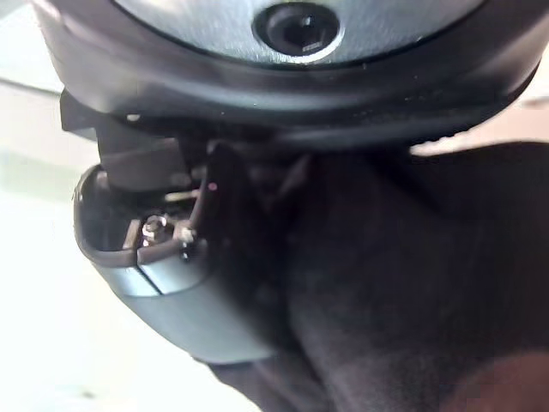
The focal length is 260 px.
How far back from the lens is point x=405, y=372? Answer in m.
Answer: 0.052
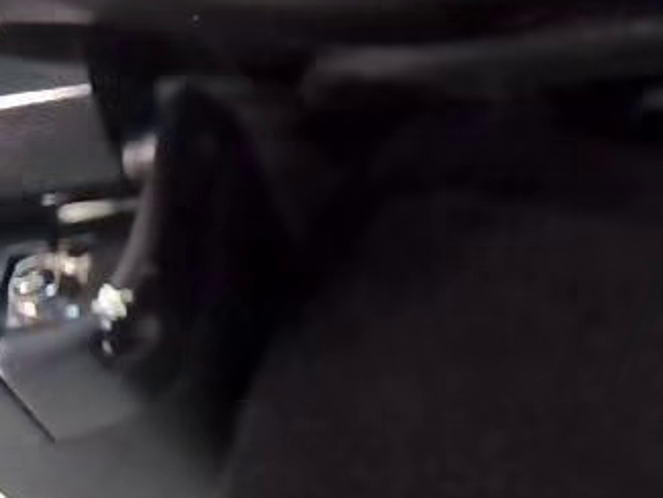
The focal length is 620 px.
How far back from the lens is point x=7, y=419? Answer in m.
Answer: 0.067
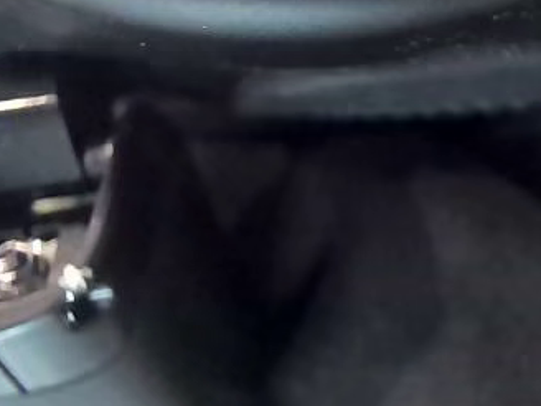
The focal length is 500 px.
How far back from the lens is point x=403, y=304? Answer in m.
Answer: 0.066
